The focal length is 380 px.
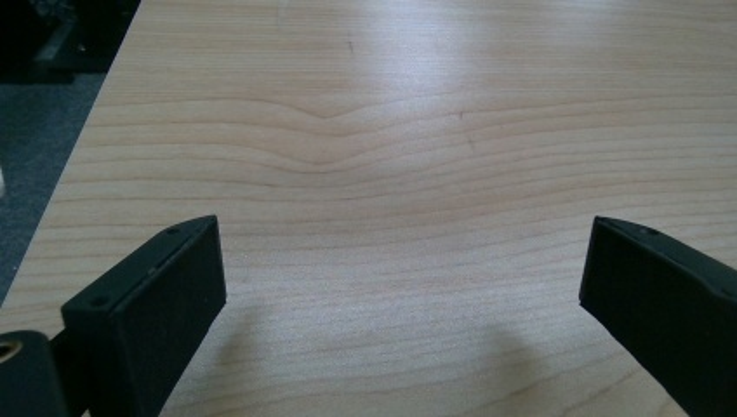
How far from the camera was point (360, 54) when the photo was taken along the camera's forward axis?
0.591ft

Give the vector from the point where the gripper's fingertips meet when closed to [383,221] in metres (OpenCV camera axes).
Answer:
(-0.005, -0.003, 0.015)

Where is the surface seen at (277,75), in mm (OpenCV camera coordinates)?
(-41, -59, 168)

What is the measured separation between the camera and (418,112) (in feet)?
0.526

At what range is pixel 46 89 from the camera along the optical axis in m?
1.137

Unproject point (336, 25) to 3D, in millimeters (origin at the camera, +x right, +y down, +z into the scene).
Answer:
(-17, -94, 193)

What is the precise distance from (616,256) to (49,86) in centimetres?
152.9

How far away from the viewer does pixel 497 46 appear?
0.192m

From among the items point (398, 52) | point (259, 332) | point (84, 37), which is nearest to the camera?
point (259, 332)

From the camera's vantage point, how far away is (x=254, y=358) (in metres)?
0.102

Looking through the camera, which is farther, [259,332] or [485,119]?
[485,119]

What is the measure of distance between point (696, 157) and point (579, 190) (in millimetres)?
60

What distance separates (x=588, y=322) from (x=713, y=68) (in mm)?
173

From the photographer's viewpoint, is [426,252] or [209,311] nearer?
[209,311]

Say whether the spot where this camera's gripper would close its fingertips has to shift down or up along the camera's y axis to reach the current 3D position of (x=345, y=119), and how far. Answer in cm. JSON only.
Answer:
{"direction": "up", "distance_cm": 4.4}

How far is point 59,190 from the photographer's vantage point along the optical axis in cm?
12.7

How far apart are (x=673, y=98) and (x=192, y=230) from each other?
214 millimetres

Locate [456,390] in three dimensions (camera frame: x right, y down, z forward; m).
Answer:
(0.023, 0.049, 0.101)

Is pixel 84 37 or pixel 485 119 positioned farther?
pixel 84 37

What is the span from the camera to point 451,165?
145mm

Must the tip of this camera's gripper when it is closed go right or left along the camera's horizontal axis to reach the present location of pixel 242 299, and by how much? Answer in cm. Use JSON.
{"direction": "left", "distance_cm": 4.7}

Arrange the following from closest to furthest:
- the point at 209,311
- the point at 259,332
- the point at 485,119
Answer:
the point at 209,311 < the point at 259,332 < the point at 485,119

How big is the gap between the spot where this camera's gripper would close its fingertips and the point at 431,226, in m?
0.019

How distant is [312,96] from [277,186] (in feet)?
0.163

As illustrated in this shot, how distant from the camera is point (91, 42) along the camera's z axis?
1243 millimetres

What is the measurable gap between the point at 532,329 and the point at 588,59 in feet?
0.495

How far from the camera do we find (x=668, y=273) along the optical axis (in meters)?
0.069
